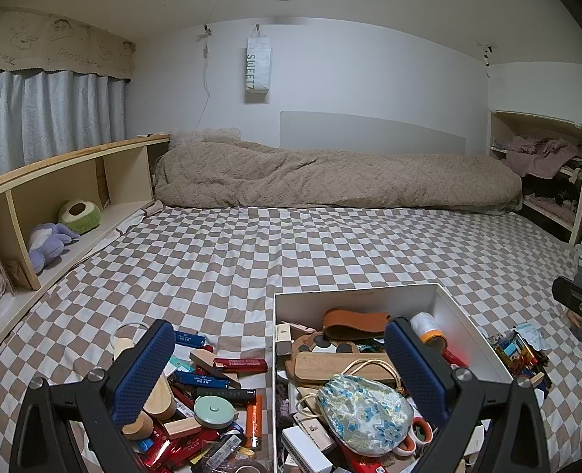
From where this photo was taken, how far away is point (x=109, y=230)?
~67.2 centimetres
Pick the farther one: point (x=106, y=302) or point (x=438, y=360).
point (x=106, y=302)
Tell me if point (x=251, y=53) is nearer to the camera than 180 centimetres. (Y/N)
Y
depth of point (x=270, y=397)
~29.2 centimetres
